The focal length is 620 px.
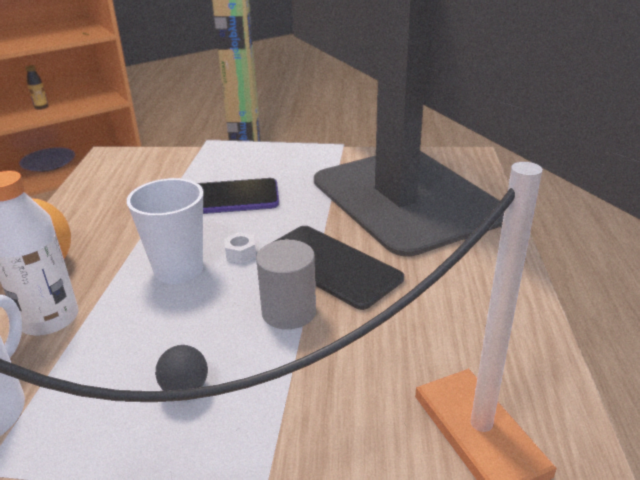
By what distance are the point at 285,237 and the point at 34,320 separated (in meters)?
0.265

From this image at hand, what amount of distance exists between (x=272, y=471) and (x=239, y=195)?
0.400 m

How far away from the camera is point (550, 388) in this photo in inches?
19.77

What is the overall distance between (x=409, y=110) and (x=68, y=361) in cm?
42.2

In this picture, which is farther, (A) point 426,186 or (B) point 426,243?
(A) point 426,186

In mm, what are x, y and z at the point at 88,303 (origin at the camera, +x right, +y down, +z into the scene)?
(-229, 63, 610)

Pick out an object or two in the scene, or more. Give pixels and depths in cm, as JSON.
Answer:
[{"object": "phone", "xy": [347, 269], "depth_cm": 63.2}, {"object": "cylinder", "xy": [287, 283], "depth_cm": 54.0}]

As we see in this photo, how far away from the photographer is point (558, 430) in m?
0.467

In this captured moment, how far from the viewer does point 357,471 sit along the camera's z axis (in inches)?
17.37

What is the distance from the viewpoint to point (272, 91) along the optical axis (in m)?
2.864

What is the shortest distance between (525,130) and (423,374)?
0.766ft

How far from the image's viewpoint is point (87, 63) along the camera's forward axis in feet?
7.424

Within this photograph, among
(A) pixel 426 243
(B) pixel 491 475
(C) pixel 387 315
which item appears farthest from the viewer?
(A) pixel 426 243

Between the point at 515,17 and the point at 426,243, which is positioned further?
the point at 426,243

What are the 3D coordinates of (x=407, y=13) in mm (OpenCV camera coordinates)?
(87, -225, 612)

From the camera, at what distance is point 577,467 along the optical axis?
44.0cm

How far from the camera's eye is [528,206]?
34.5 cm

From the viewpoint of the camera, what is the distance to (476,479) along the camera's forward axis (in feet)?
1.412
